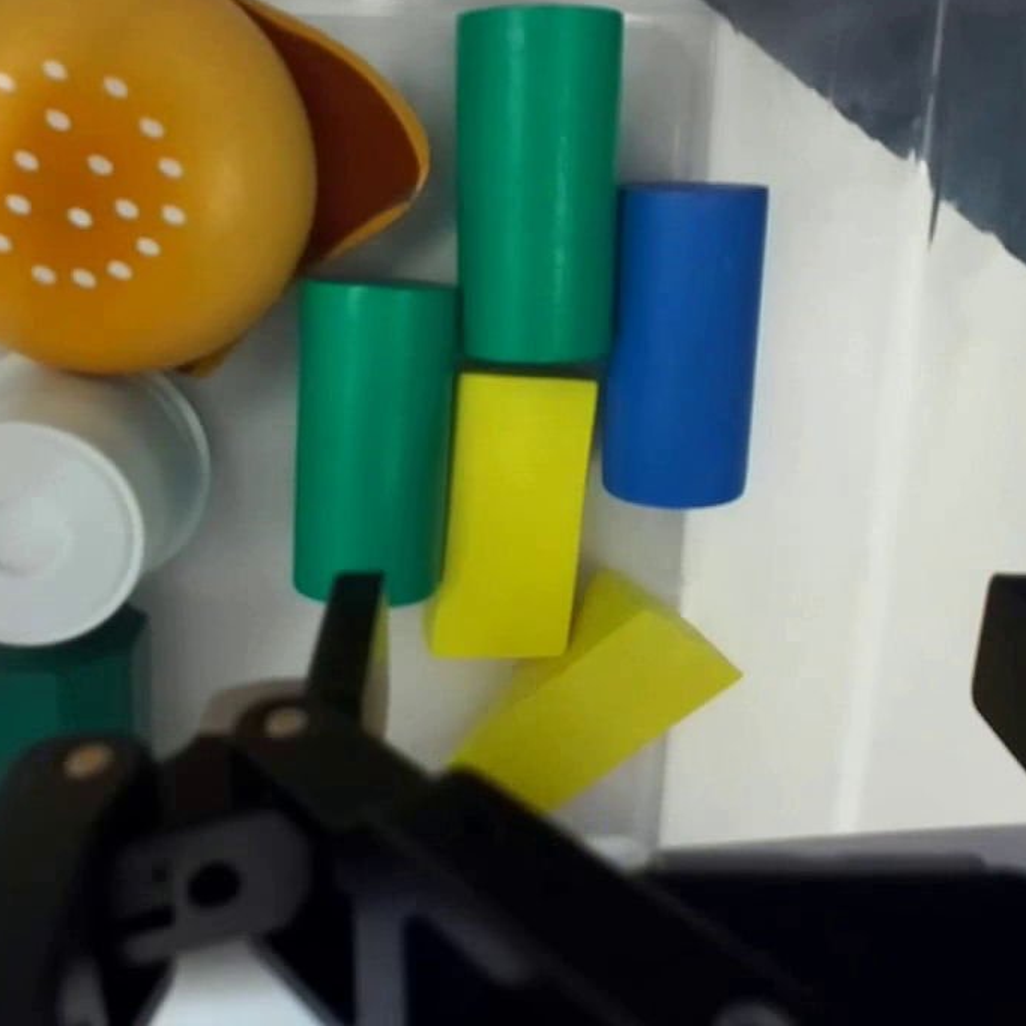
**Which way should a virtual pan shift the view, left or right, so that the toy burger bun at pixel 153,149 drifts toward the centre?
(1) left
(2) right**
1

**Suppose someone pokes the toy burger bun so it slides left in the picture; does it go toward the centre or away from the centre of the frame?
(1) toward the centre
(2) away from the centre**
2

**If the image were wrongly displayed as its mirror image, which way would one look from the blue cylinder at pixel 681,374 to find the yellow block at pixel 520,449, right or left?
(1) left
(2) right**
2

